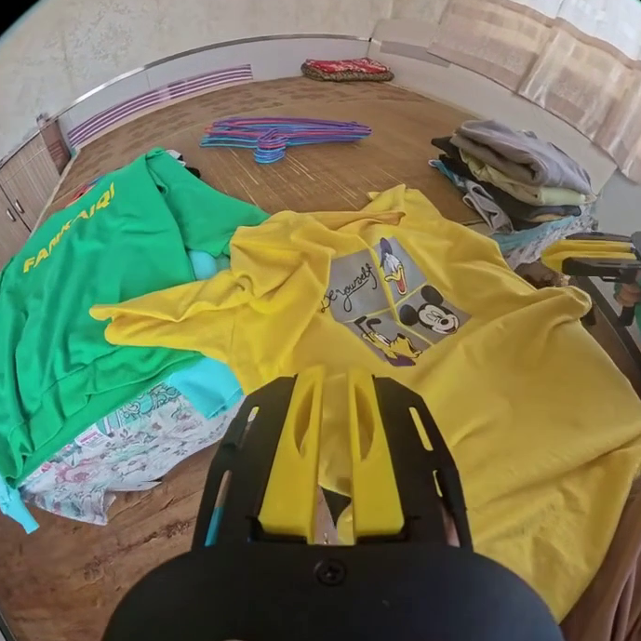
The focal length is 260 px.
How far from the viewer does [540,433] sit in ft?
0.697

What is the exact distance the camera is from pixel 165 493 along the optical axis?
0.710m

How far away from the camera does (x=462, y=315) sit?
0.366 meters

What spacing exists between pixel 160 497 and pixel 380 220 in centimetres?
107.7

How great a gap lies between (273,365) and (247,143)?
0.729 m

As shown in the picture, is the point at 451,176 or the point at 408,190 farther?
the point at 451,176

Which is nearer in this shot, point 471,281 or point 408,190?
point 471,281

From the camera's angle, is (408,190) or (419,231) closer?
(419,231)

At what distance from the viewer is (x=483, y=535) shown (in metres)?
0.152

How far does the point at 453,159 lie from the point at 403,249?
1.361 ft

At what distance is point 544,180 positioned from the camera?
361 mm

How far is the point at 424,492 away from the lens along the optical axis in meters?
0.059

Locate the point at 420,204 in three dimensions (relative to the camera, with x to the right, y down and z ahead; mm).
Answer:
(203, -249, 504)

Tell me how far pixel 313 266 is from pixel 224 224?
0.207 metres

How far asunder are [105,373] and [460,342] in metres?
0.513

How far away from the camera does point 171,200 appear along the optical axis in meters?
0.465

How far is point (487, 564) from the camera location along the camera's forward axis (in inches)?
1.33

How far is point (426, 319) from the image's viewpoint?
1.219 ft

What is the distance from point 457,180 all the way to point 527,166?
248mm

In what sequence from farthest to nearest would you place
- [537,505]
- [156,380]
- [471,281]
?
[471,281] → [156,380] → [537,505]

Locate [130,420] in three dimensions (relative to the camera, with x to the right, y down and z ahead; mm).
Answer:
(-286, 133, 313)

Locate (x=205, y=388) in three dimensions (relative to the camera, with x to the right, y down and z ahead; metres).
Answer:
(-0.146, 0.080, 0.305)

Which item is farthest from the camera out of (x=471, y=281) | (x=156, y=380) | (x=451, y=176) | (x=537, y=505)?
(x=451, y=176)
